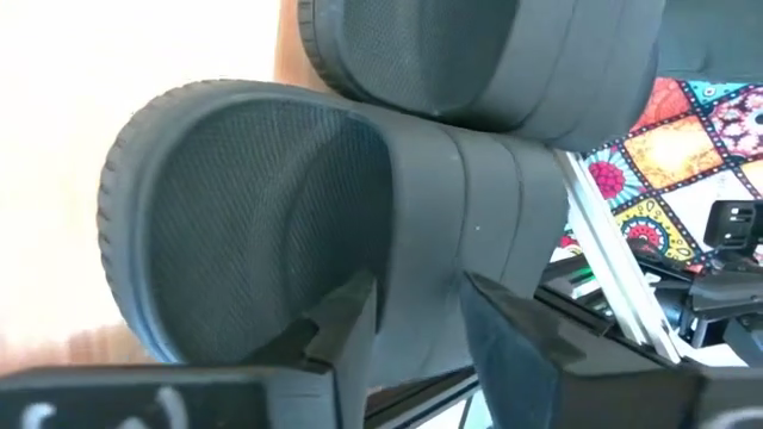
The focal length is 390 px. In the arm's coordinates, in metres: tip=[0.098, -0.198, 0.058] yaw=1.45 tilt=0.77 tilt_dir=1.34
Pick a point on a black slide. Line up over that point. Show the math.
Black slide: at (401, 186)
Going straight down, the gripper lands at: (407, 278)
Gap right in the picture ≈ 0.001 m
Gap up in the picture ≈ 0.027 m
Picture right, in the arm's axes = (cos(yaw), sin(yaw)) = (cos(1.45), sin(1.45)) = (0.121, 0.993)
Picture up, in the arm's axes = (-sin(yaw), cos(yaw)) = (-0.993, 0.121)
Move = gap right * picture right + gap up * picture up = 0.001 * (0.121, 0.993) + 0.027 * (-0.993, 0.121) = (-0.027, 0.004) m
Target = tip + move = (0.098, -0.198) + (-0.027, 0.004) = (0.071, -0.194) m
Length of the move = sqrt((-0.027)^2 + 0.004^2) = 0.027 m
Already lined up (within 0.02 m)? 0.027 >= 0.02, so no
